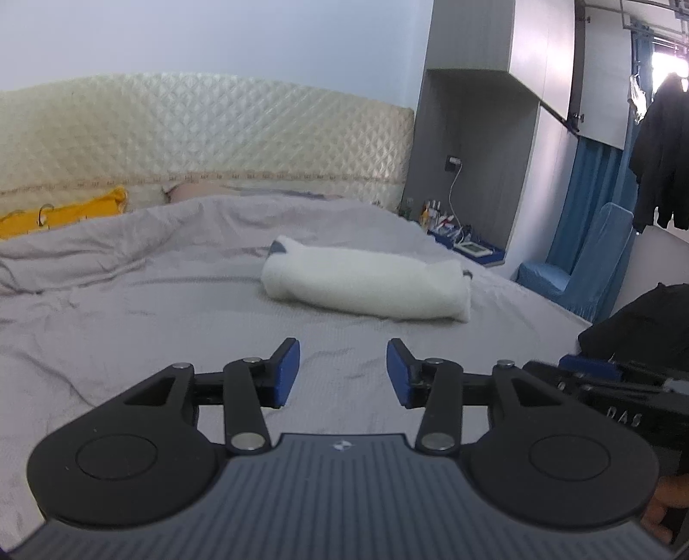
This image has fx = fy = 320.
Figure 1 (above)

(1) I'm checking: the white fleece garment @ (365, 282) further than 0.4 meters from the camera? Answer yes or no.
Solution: Yes
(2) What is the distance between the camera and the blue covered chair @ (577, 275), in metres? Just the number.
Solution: 1.245
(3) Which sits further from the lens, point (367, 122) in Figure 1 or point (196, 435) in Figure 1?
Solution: point (367, 122) in Figure 1
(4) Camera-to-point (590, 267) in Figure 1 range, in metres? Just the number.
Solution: 1.215
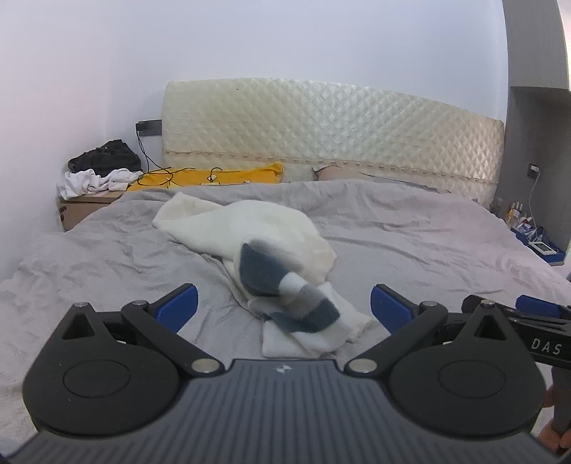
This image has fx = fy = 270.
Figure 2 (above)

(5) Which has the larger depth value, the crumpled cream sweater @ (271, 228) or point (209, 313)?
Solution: crumpled cream sweater @ (271, 228)
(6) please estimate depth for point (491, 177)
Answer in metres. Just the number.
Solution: 1.112
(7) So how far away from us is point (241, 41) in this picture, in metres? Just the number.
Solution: 1.044
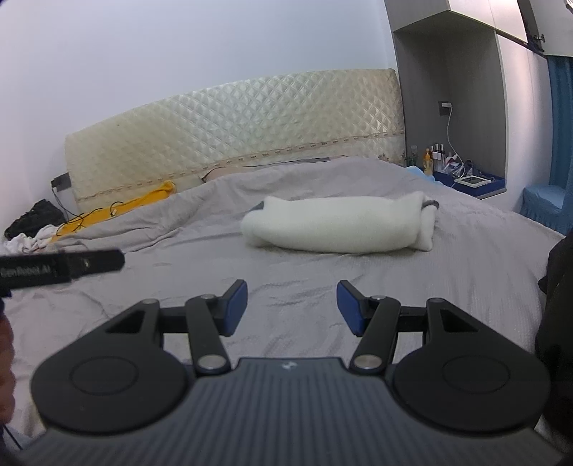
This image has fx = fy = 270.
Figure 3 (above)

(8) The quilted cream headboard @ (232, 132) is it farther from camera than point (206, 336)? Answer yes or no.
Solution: Yes
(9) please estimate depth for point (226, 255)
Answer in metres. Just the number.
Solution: 0.590
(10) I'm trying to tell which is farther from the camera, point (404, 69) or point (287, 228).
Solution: point (404, 69)
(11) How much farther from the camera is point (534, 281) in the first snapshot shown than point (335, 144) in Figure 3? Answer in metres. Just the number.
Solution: 0.302
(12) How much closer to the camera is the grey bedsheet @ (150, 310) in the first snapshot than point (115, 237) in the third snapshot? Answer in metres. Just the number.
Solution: 0.240
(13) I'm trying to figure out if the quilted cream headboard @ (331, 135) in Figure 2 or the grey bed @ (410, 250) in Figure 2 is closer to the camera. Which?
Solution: grey bed
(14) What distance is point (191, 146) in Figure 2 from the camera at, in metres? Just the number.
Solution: 1.160
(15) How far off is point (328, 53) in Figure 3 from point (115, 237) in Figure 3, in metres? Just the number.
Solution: 1.287
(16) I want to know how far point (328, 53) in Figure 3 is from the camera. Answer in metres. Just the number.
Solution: 1.170
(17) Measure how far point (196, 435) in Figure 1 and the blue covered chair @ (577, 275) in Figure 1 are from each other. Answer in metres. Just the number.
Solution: 1.639
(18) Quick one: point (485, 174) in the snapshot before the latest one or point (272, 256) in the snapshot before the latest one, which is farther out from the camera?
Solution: point (485, 174) in the snapshot before the latest one
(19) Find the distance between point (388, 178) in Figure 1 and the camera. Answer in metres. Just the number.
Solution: 1.407
